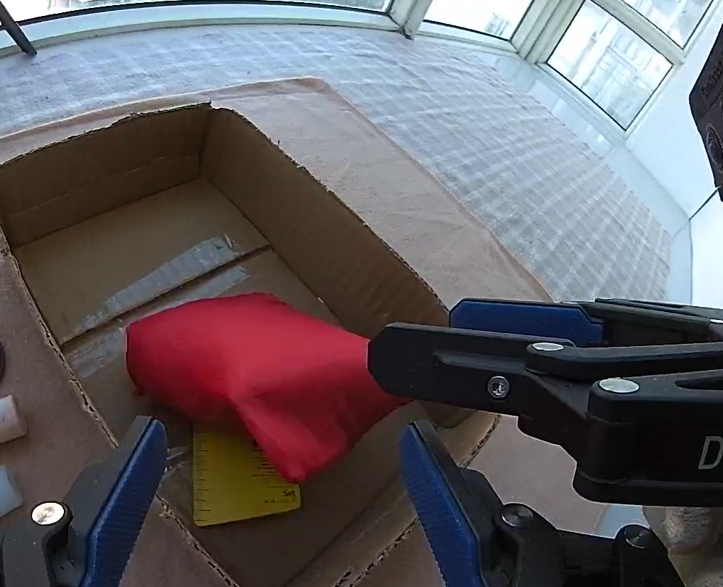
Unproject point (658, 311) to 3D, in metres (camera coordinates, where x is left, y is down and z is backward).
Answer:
(-0.103, 0.005, -0.129)

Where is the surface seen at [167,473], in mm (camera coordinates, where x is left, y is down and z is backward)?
(87, 84, -180)

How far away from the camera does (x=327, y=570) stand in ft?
0.54

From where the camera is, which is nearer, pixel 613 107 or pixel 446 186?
pixel 446 186

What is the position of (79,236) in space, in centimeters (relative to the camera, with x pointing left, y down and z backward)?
(16.9, -3.7, -23.0)

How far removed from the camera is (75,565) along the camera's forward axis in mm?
54

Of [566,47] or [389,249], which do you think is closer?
[389,249]

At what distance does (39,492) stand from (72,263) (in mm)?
133

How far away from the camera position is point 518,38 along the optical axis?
1212 millimetres

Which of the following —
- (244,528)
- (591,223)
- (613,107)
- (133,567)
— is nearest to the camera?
(133,567)

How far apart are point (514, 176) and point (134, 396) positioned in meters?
0.52

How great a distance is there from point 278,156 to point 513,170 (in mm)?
404

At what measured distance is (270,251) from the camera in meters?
0.29

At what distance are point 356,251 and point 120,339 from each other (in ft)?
0.46

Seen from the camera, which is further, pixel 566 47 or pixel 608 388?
pixel 566 47

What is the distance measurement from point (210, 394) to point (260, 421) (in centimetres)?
2.3

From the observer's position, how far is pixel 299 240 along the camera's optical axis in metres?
0.28

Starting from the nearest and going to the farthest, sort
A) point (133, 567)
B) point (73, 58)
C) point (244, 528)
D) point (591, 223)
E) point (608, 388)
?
point (608, 388) → point (133, 567) → point (244, 528) → point (73, 58) → point (591, 223)

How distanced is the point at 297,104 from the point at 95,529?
44.0cm

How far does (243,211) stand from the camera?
11.54 inches

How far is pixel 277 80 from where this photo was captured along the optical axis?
0.45 metres

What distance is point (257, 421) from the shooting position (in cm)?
15.3

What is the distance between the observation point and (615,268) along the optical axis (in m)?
0.54
